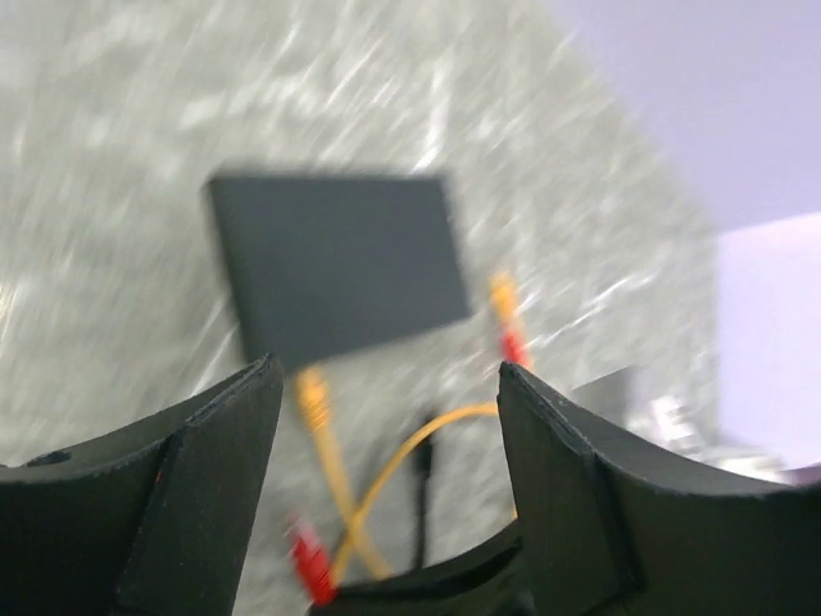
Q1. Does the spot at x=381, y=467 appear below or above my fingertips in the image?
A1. below

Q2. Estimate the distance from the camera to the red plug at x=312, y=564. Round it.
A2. 0.22 meters

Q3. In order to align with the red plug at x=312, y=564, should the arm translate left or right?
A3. left

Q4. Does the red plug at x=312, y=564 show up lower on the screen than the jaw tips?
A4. yes

